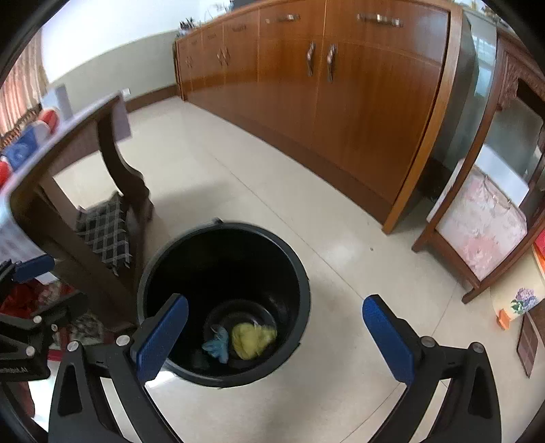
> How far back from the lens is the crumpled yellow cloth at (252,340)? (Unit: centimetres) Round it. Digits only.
38
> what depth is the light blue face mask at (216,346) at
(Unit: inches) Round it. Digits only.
15
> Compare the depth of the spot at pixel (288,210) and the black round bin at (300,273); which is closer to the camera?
black round bin at (300,273)
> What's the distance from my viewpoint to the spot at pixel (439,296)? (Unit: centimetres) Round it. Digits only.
48
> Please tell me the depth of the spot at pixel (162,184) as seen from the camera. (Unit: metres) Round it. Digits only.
0.78
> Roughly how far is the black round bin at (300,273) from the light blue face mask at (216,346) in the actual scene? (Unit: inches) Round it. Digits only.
10
